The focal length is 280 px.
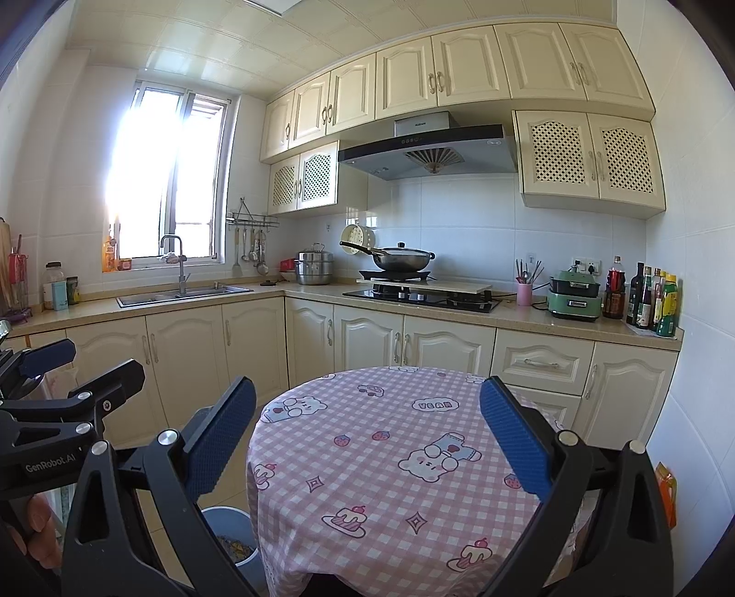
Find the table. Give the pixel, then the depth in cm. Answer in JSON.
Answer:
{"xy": [391, 459], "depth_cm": 38.2}

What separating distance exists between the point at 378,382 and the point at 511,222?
127.9cm

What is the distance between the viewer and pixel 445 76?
3.565 ft

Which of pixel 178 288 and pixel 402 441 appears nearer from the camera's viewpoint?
pixel 402 441

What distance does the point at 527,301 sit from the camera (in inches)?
50.35

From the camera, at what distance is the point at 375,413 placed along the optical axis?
0.52 m

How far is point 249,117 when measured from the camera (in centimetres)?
185.5

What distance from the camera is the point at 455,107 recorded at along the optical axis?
112.5cm

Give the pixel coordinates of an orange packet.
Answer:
[666, 495]

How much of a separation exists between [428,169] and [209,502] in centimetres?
201.7

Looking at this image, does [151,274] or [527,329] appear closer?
[527,329]

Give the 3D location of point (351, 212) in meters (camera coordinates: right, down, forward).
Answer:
(-0.114, -0.648, 2.070)

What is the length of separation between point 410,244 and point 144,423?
1.89 m

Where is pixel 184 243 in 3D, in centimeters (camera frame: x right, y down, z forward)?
(-134.3, -40.8, 176.1)

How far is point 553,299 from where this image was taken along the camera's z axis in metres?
1.01

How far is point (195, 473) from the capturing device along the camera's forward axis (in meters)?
0.06

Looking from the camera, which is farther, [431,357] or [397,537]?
[431,357]

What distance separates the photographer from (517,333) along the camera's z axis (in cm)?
95.9

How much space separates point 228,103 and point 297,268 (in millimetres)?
1604
